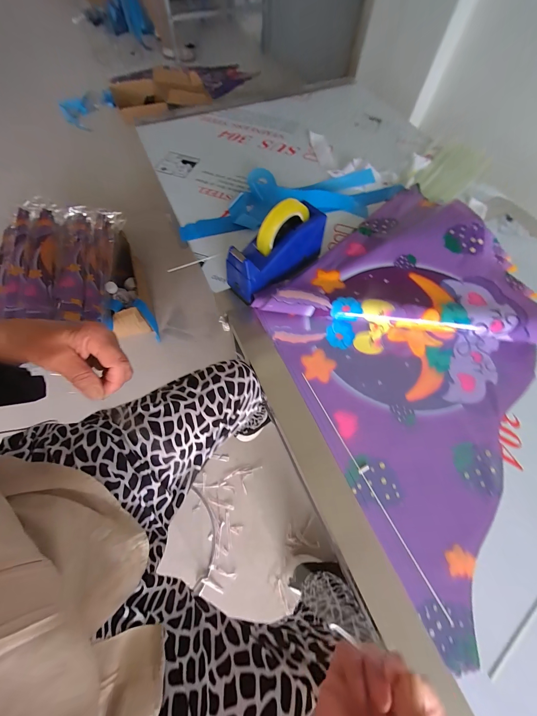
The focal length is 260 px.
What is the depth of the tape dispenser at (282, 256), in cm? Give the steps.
Opposite edges: (228, 284), (326, 216)
Real span ≈ 22.4 cm
Span in the image = √((326 − 228)² + (284 − 216)²) = 119 px
Depth = focal length × real span ÷ span in the image = 260 × 22.4 ÷ 119 = 48.9 cm
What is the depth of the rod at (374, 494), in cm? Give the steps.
Opposite edges: (305, 375), (452, 620)
Real span ≈ 42.2 cm
Span in the image = √((452 − 305)² + (620 − 375)²) = 286 px
Depth = focal length × real span ÷ span in the image = 260 × 42.2 ÷ 286 = 38.4 cm
